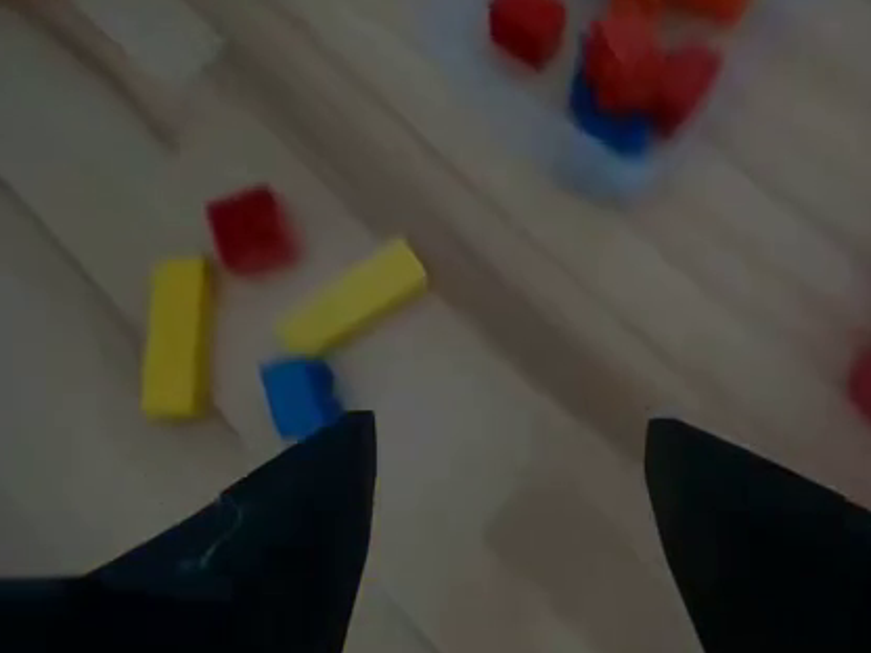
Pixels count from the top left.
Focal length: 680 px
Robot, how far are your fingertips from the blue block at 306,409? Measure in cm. 18.9
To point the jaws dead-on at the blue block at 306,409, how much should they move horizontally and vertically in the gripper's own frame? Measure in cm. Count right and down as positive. [-7.3, 7.8]
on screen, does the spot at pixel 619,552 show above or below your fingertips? below
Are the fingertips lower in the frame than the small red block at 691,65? yes
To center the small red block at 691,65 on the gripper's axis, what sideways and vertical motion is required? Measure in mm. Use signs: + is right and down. [93, -56]
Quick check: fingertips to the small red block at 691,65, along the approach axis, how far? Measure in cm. 22.3
